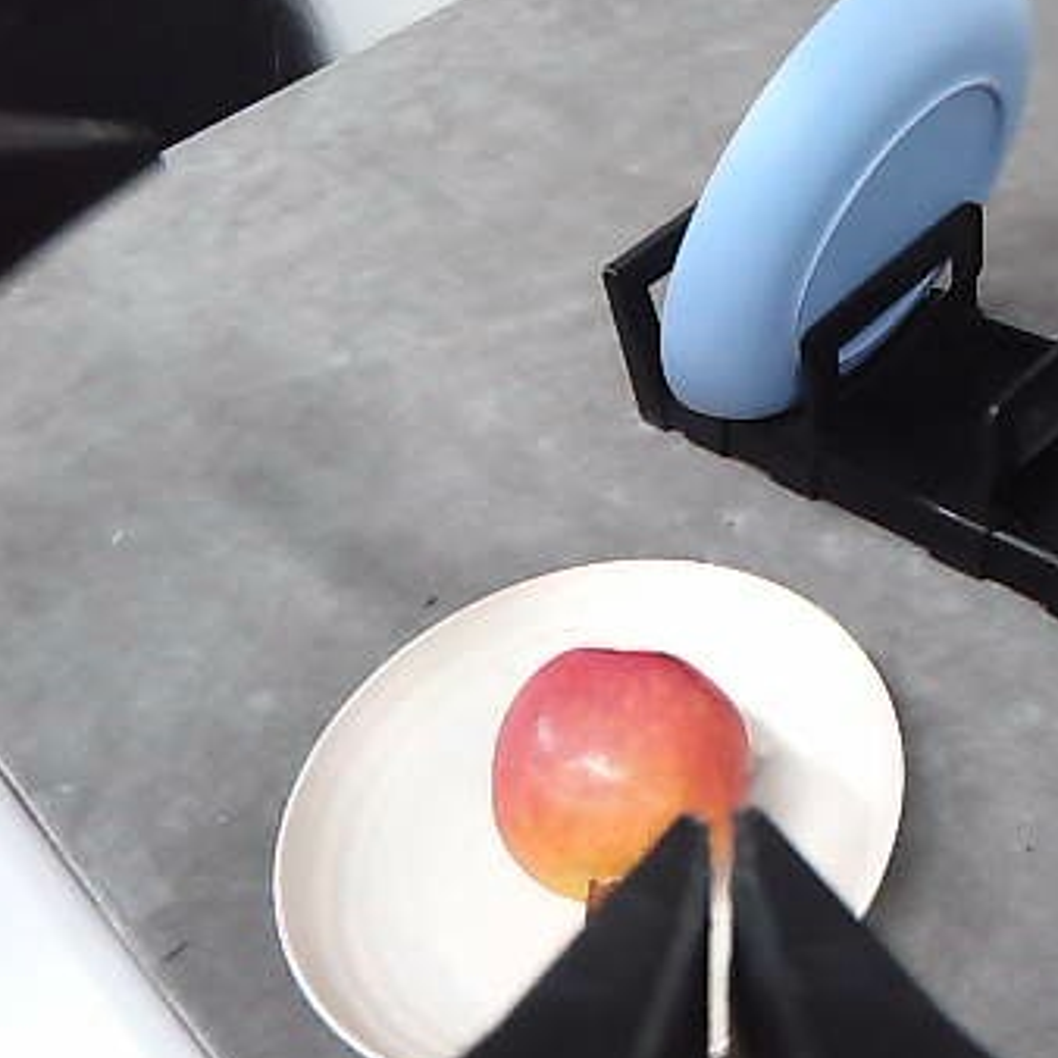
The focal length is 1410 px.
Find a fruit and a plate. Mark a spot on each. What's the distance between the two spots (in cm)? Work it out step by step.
Fruit: at (611, 759), depth: about 39.7 cm
Plate: at (389, 874), depth: about 45.5 cm
Difference across the image: about 8.9 cm
Depth difference = 45.5 - 39.7 = 5.8 cm
Distance = sqrt(difference across the image^2 + depth difference^2) = sqrt(8.9^2 + 5.8^2) = 10.6 cm
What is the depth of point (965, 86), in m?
0.492
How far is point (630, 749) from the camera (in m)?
0.398
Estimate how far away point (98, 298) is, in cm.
77.7
